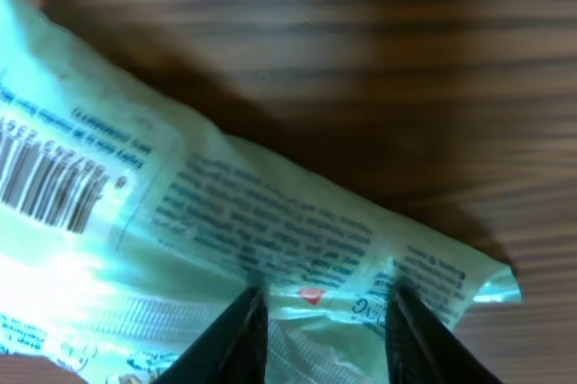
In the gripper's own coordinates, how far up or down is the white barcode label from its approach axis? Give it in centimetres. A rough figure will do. 3 cm up
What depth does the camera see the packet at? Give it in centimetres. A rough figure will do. 8 cm
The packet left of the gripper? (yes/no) yes
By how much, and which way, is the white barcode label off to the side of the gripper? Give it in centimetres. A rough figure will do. 5 cm left
